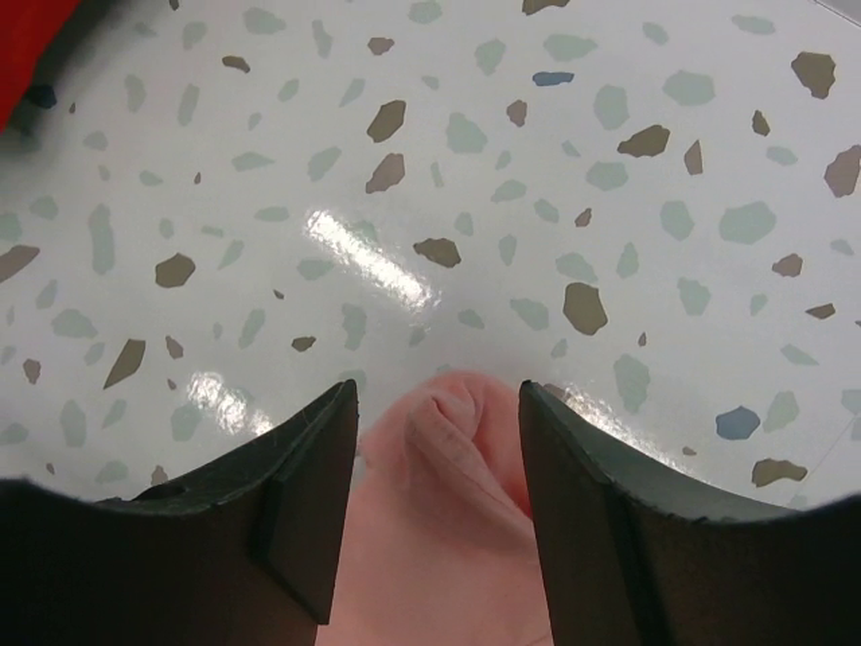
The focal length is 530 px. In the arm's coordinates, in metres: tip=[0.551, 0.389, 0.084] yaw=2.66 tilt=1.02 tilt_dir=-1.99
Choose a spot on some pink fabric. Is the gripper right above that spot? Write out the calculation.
Pink fabric: pixel (437, 571)
Where the gripper would land: (450, 397)
Error right in the picture ≈ -0.005 m
Error up in the picture ≈ -0.064 m
Picture right, in the arm's axes = (cos(yaw), sin(yaw)) = (cos(2.66), sin(2.66)) = (-0.886, 0.463)
Picture up, in the arm's axes = (-sin(yaw), cos(yaw)) = (-0.463, -0.886)
Move = error right · picture right + error up · picture up = -0.005 · (-0.886, 0.463) + (-0.064) · (-0.463, -0.886) = (0.034, 0.054) m
Target = tip + move = (0.551, 0.389) + (0.034, 0.054) = (0.585, 0.443) m
Length of the move = √(0.034² + 0.054²) = 0.064 m
Lined up (within 0.02 m)? 0.064 ≥ 0.02, so no
